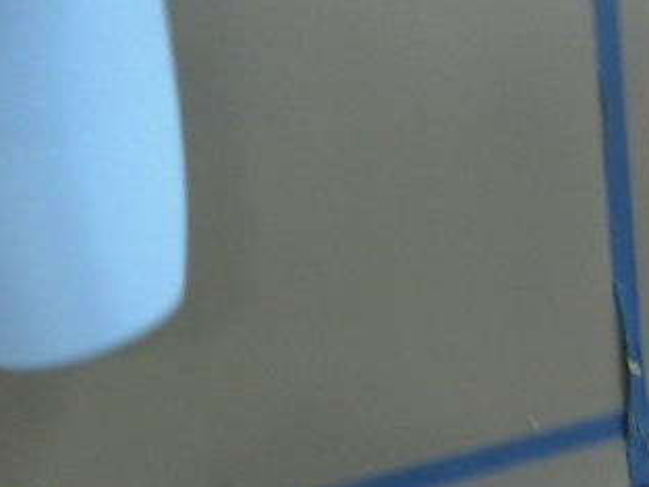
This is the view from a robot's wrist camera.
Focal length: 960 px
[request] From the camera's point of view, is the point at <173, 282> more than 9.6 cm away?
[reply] Yes
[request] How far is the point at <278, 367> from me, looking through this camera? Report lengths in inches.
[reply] Somewhere near 11 in.
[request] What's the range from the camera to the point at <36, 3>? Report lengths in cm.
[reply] About 18 cm.
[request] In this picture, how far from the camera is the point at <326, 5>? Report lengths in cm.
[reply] Roughly 28 cm from the viewpoint.
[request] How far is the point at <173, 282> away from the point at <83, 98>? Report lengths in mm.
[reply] It's about 52 mm.
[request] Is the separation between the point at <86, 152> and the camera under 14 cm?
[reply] No
